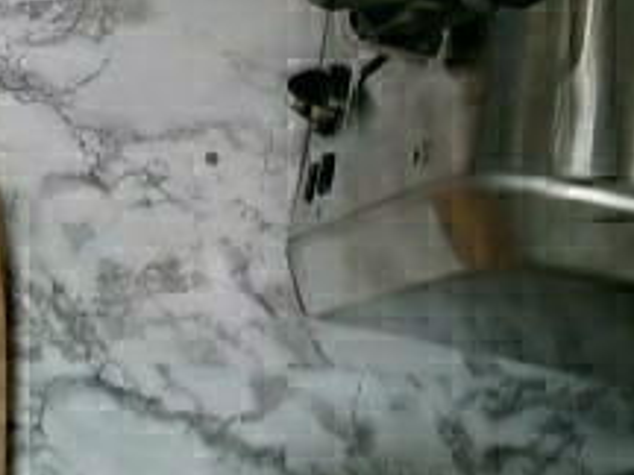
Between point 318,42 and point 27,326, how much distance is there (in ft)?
0.581

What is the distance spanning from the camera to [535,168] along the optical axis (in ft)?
0.752

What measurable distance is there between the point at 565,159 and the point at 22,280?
221 millimetres

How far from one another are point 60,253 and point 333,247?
116mm

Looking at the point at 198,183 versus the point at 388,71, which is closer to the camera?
the point at 388,71

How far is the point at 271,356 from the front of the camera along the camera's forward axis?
38.0 cm

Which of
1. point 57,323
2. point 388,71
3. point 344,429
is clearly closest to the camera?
point 388,71

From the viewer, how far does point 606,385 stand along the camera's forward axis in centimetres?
42.5

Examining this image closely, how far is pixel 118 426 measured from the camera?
357 millimetres

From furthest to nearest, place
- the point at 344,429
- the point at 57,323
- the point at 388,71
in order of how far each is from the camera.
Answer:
the point at 344,429 → the point at 57,323 → the point at 388,71

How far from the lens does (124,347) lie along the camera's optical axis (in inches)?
14.25

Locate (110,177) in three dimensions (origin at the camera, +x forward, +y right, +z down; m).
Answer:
(0.370, -0.086, -0.025)

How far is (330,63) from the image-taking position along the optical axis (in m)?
0.361

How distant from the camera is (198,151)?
383 millimetres

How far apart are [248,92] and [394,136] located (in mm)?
135

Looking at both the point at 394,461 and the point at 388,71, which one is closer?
the point at 388,71

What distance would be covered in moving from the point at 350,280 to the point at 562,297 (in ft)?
0.253

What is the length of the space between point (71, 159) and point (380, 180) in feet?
0.486

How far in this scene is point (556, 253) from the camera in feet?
0.751

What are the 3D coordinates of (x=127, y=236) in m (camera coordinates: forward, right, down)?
(0.369, -0.078, 0.000)

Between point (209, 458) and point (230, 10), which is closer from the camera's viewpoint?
point (209, 458)

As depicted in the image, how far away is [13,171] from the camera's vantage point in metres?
0.358

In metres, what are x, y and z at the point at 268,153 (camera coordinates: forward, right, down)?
(0.392, -0.021, -0.036)
